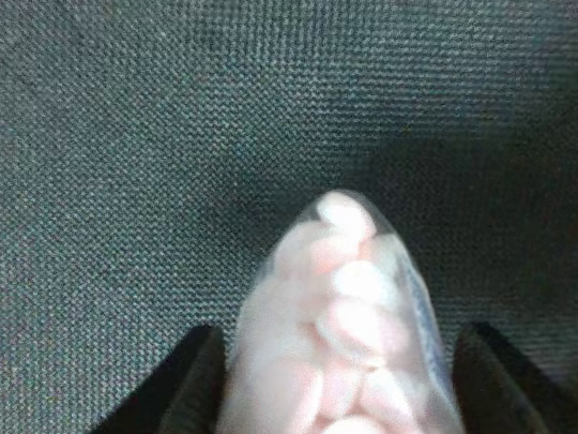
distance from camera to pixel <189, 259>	0.158 meters
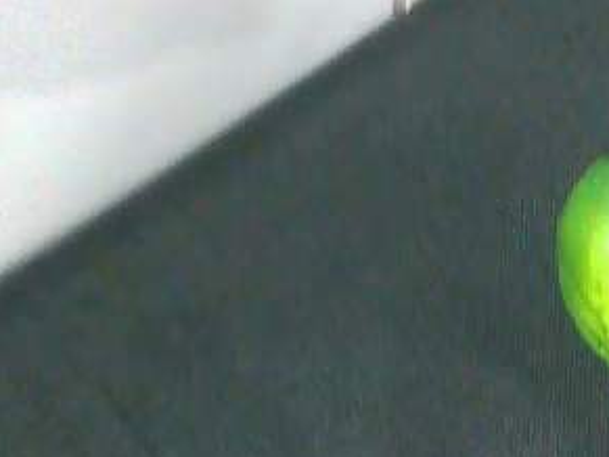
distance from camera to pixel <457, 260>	0.478 meters
